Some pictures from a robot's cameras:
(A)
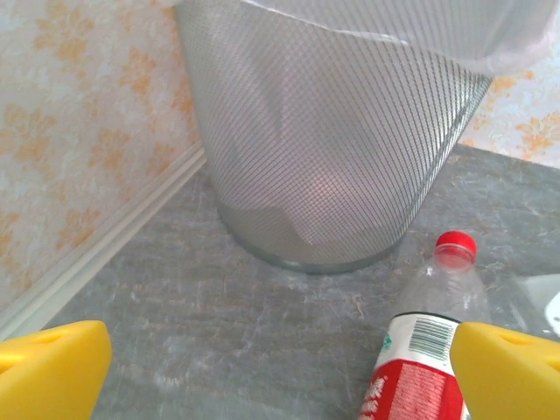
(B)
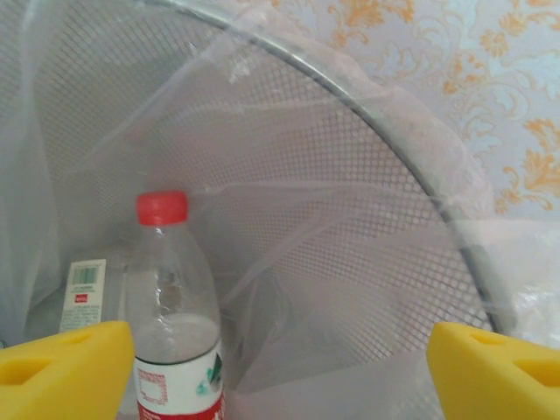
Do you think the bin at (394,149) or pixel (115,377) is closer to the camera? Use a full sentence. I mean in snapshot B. Comparing the bin at (394,149) and pixel (115,377), the smaller distance from the camera belongs to pixel (115,377).
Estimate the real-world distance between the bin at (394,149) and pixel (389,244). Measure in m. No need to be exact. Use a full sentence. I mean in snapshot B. The direct distance between the bin at (394,149) and pixel (389,244) works out to 0.04 m.
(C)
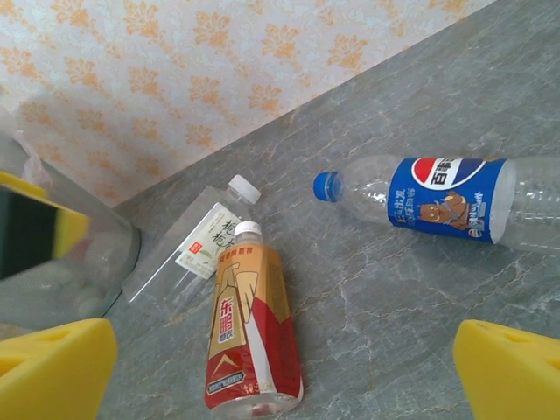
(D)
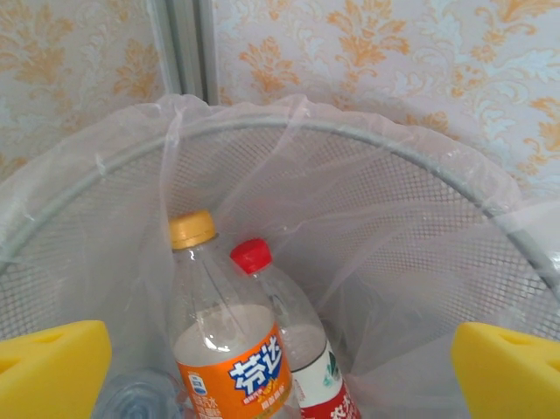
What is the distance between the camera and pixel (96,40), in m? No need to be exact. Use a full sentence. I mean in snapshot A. The depth of pixel (96,40) is 0.32 m.
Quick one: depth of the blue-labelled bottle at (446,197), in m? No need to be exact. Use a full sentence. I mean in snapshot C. The z-distance from the camera to the blue-labelled bottle at (446,197) is 0.25 m.
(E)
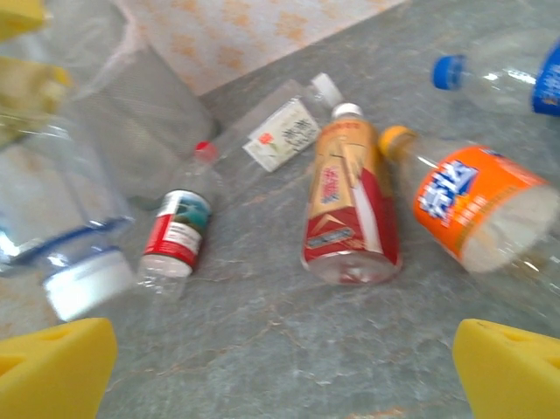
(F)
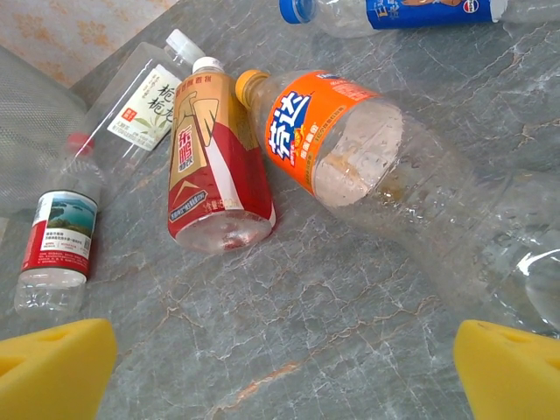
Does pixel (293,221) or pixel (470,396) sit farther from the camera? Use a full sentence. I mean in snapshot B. Between pixel (293,221) and pixel (470,396), the greater distance from the camera belongs to pixel (293,221).
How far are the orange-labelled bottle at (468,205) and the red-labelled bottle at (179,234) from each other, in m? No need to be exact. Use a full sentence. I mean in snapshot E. The distance separating the orange-labelled bottle at (468,205) and the red-labelled bottle at (179,234) is roughly 0.30 m.
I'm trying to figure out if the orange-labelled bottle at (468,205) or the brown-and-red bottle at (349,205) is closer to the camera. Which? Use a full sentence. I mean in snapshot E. Between the orange-labelled bottle at (468,205) and the brown-and-red bottle at (349,205), the lens is nearest to the orange-labelled bottle.
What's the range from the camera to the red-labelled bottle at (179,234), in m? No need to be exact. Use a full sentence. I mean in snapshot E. The red-labelled bottle at (179,234) has a depth from the camera of 0.40 m.
